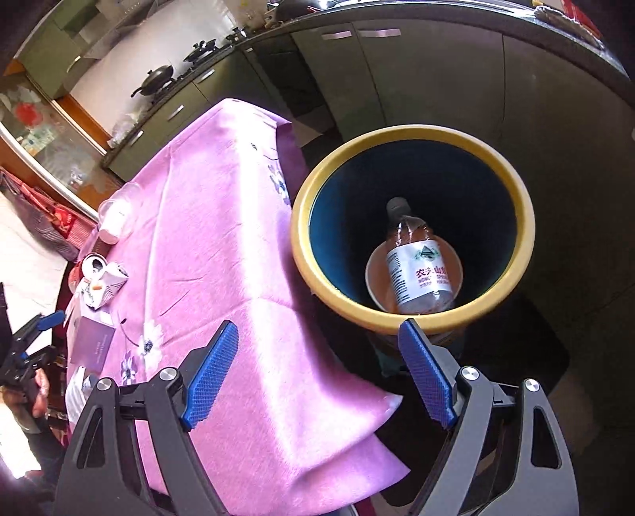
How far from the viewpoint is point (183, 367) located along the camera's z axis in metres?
0.08

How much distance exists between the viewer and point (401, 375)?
0.67 m

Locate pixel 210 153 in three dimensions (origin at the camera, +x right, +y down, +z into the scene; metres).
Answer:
(-0.153, -0.160, 0.308)

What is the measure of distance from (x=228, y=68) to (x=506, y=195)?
182.9 centimetres

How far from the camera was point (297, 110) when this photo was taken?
4.454 feet

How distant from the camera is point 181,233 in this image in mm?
239

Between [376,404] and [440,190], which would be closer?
[376,404]

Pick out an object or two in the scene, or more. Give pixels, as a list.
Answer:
- water bottle (418, 270)
- yellow-rimmed trash bin (412, 319)

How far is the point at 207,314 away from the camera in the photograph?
17.0 centimetres

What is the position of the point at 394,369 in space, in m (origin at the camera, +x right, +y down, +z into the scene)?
(0.217, 0.294, 0.601)

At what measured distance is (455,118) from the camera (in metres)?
0.41

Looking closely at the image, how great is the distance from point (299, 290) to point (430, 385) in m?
0.15

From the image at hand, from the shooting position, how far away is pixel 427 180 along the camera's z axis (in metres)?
0.28

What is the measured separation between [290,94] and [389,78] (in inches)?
37.15

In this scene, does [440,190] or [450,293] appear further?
[440,190]

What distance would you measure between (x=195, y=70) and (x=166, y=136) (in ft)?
1.72

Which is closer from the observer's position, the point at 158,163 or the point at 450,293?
the point at 450,293

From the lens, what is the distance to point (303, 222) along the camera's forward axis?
0.776 feet
